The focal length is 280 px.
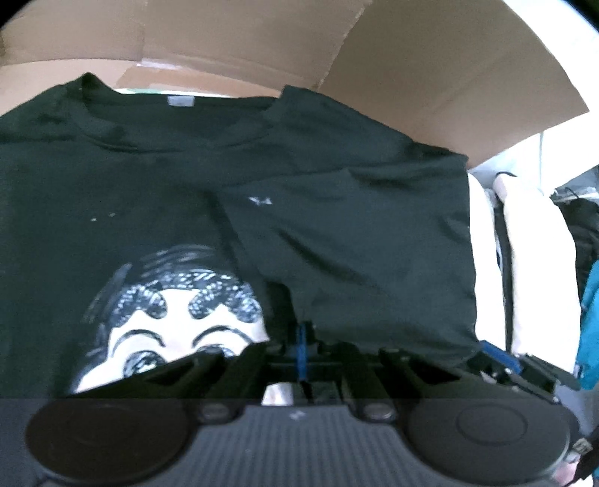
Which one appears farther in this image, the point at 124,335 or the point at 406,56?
the point at 406,56

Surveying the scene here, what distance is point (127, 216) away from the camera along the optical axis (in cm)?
14.7

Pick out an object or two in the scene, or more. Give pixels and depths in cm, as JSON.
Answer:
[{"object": "black T-shirt", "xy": [157, 195], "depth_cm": 15.8}, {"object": "small grey label", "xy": [181, 100], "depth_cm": 18.6}]

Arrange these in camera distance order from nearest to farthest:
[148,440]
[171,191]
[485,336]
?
1. [148,440]
2. [171,191]
3. [485,336]

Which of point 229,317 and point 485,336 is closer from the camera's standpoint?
point 229,317

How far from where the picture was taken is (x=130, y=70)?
8.21 inches

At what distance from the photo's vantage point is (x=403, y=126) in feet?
0.903

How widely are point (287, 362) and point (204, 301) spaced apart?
78 millimetres

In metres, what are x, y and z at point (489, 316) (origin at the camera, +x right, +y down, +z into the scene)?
(0.198, 0.060, 0.231)

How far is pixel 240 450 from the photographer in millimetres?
46

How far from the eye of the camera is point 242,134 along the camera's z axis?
0.193m

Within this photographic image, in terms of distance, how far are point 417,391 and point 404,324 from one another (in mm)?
134

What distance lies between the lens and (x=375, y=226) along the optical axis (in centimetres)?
20.3

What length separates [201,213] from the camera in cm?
16.6

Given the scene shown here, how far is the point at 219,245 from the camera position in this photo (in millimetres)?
164

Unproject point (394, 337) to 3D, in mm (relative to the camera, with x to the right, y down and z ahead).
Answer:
(68, 56, 182)

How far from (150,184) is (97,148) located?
57mm

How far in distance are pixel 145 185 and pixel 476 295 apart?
0.981 ft
